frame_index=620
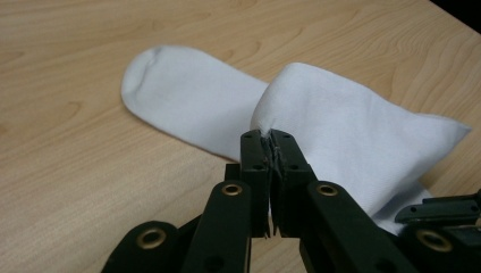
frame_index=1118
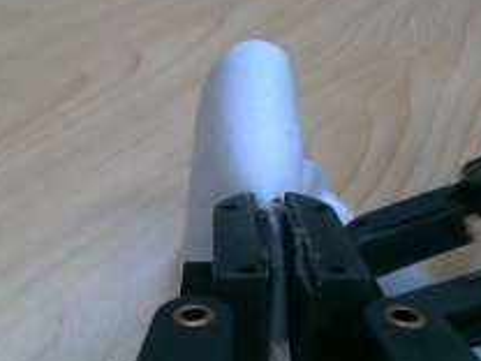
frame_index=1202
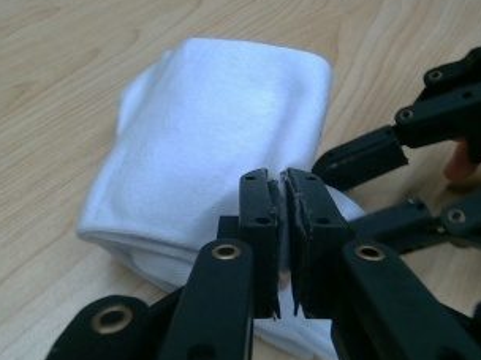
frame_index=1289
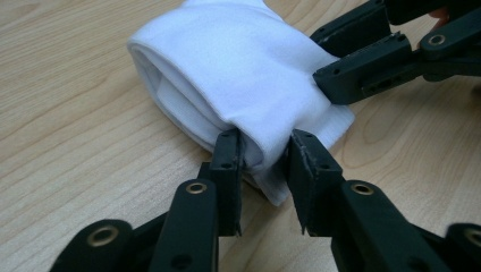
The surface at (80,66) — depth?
143 millimetres.
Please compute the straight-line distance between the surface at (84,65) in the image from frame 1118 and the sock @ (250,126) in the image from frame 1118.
155 millimetres.
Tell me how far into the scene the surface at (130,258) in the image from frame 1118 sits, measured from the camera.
171 millimetres.
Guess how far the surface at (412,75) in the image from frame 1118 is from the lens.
290 millimetres.
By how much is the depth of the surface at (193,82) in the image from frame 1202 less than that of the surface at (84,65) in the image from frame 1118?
129 millimetres.
